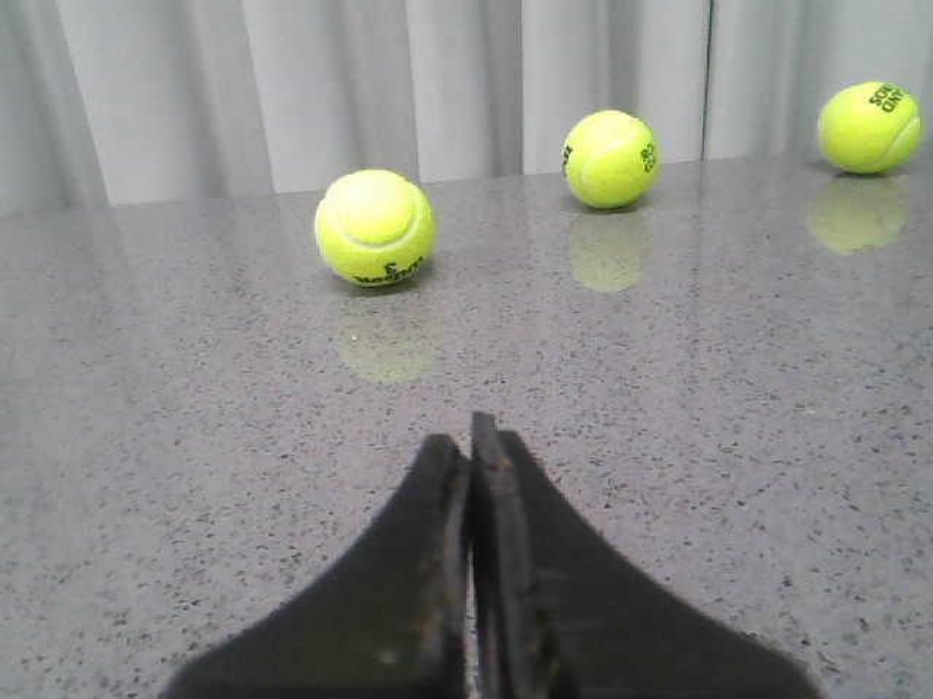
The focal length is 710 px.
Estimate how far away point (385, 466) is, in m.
0.259
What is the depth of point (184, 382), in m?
0.333
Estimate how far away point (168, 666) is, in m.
0.188
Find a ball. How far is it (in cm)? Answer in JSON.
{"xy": [373, 219], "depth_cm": 38.8}
